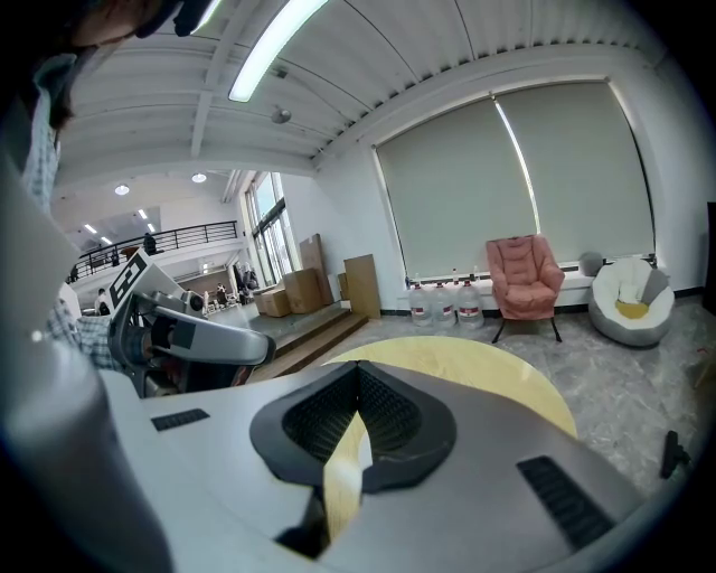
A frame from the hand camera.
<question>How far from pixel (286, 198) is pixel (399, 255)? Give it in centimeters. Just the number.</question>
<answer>290</answer>
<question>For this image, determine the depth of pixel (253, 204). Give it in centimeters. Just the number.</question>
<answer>550</answer>
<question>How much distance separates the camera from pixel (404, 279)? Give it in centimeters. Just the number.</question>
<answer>232</answer>
